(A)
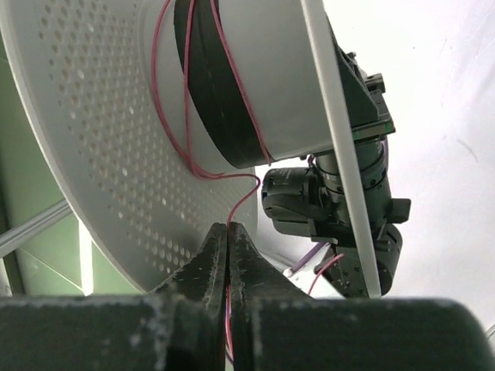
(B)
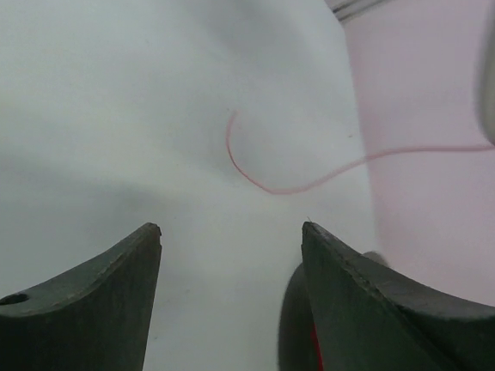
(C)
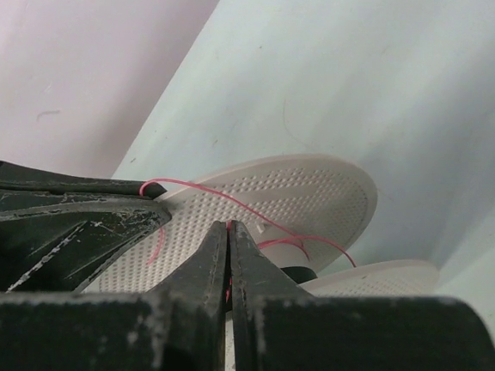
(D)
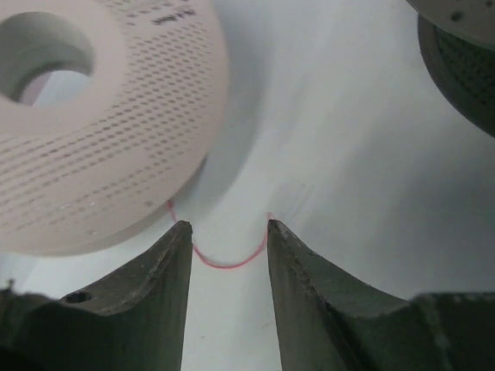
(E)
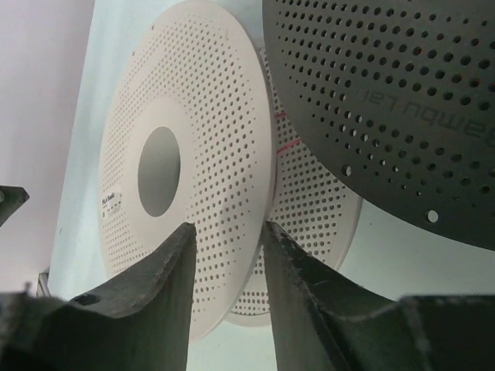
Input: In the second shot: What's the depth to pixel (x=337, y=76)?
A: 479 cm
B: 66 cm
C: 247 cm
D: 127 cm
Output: B
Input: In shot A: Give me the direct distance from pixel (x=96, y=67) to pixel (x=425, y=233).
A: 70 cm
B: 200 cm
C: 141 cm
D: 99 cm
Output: A
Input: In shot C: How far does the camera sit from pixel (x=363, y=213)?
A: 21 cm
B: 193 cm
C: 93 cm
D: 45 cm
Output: A
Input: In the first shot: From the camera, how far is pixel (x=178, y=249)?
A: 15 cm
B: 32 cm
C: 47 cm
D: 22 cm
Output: A
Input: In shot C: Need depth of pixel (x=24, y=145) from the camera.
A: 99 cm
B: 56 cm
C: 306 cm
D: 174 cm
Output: B
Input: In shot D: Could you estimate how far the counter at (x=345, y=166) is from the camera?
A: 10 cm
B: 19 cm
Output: B
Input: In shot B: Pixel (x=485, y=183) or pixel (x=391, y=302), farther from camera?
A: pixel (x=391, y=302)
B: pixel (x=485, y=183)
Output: B
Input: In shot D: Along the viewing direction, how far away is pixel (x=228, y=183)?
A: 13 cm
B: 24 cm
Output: B
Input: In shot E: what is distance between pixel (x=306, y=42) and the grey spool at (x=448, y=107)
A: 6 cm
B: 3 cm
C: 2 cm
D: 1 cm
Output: A
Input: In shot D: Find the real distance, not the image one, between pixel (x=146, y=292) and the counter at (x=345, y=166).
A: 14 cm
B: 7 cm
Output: A
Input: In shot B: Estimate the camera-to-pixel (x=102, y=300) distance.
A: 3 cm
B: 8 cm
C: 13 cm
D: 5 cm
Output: B
